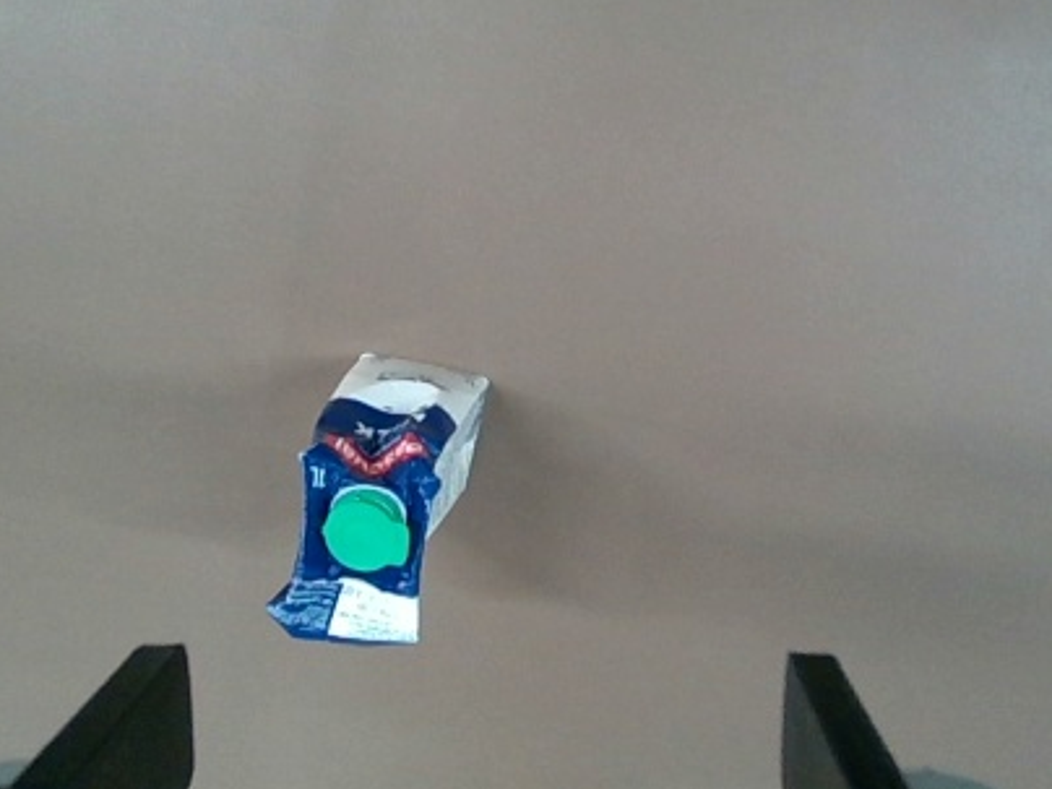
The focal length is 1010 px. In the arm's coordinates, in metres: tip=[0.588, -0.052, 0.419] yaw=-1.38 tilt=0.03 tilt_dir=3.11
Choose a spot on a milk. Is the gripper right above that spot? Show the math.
Milk: pixel (373, 511)
Going straight down, the gripper lands at: (541, 312)
Offset right in the picture ≈ -0.063 m
Offset up in the picture ≈ -0.051 m
Picture right, in the arm's axes = (cos(yaw), sin(yaw)) = (cos(-1.38), sin(-1.38)) = (0.190, -0.982)
Picture up, in the arm's axes = (-sin(yaw), cos(yaw)) = (0.982, 0.190)
Move = offset right * picture right + offset up * picture up = -0.063 * (0.190, -0.982) + (-0.051) * (0.982, 0.190) = (-0.062, 0.052) m
New position = tip + move = (0.588, -0.052) + (-0.062, 0.052) = (0.526, 0.000) m
Length of the move = sqrt((-0.062)^2 + 0.052^2) = 0.081 m
Lined up (within 0.02 m)? 0.081 >= 0.02, so no
